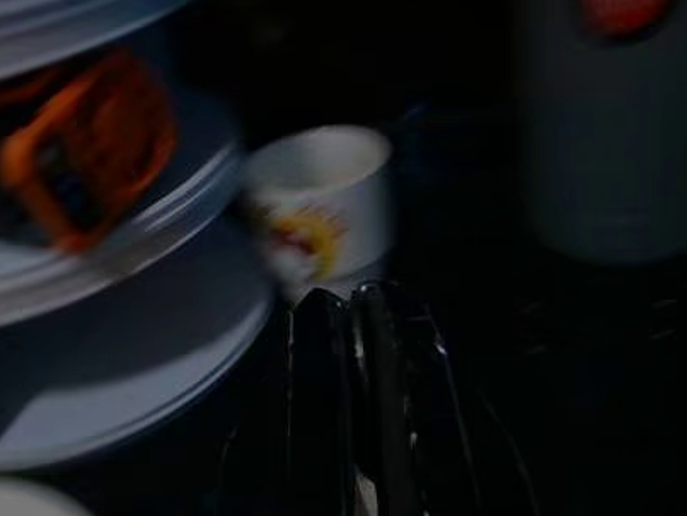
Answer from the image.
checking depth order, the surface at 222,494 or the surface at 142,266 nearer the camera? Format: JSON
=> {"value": "surface at 222,494"}
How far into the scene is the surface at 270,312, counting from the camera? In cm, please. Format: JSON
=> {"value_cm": 43.4}
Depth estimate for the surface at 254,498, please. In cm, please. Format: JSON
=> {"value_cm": 6.9}
